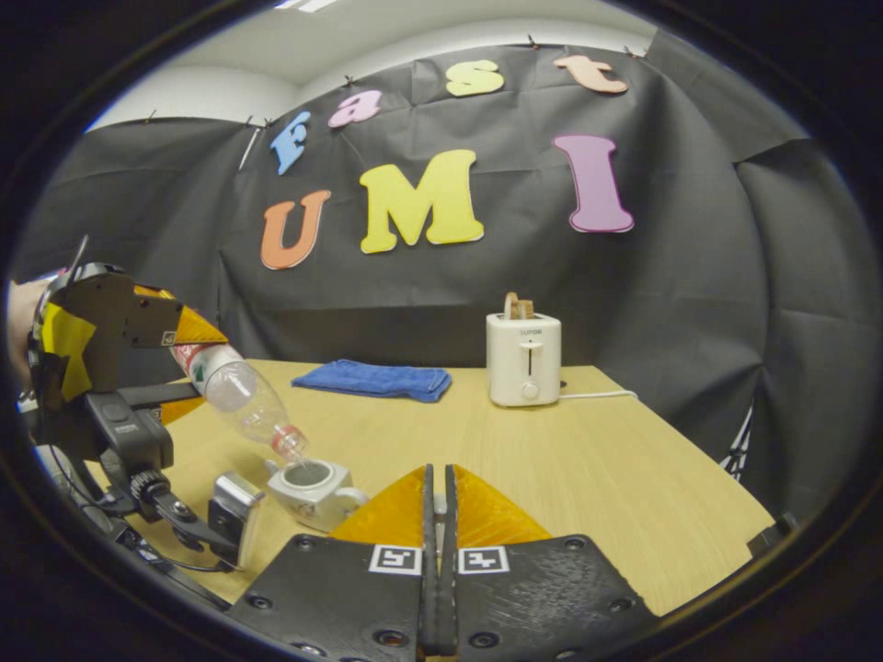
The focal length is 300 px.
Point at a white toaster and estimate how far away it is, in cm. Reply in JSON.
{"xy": [521, 338], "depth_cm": 48.2}
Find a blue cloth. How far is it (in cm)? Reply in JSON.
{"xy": [353, 378], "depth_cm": 66.0}
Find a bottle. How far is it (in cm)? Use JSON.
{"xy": [235, 389], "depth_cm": 20.3}
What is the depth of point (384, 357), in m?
0.882
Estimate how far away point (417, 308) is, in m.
0.800
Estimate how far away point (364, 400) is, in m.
0.577
